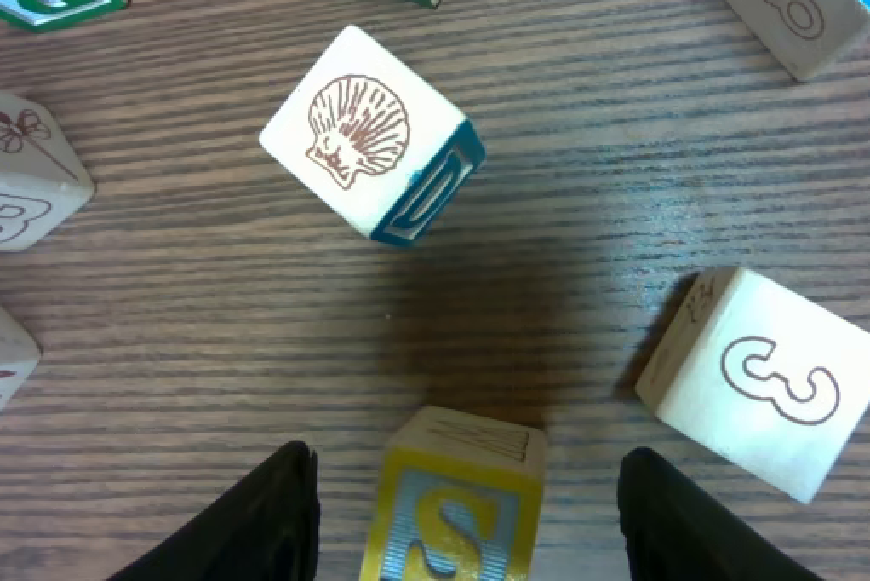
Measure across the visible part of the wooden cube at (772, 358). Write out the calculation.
True span ≈ 3.0 cm
Endpoints: (718, 454), (806, 300)
Span in the image = √((806 − 718)² + (454 − 300)²) = 177 px
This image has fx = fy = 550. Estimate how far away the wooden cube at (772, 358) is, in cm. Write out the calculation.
Distance = focal length × true span / span in the image = 550 × 3.0 / 177 = 9.3 cm
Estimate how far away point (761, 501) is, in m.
0.12
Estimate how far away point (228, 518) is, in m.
0.07
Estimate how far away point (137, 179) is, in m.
0.15
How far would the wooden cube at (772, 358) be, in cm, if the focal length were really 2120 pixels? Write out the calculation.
Distance = focal length × true span / span in the image = 2120 × 3.0 / 177 = 35.9 cm
